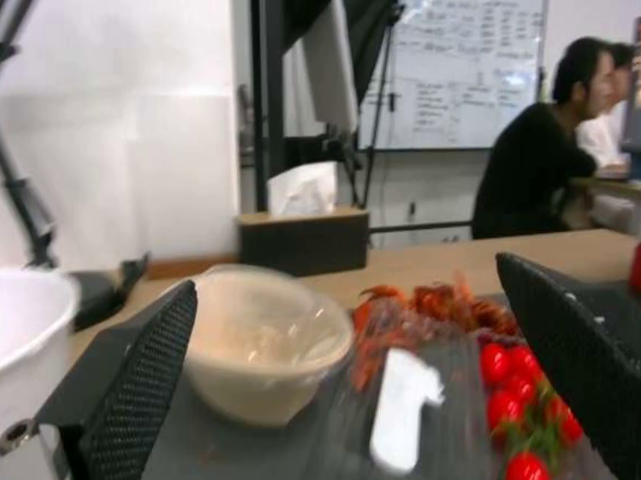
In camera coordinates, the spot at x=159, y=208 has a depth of 61.8cm.
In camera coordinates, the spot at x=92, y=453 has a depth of 6.8cm.
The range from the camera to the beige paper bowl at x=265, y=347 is 37.2cm.
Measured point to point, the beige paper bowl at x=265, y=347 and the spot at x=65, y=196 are 47.4cm apart.
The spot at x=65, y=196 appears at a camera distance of 61.7cm.
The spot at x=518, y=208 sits 181.5cm from the camera.
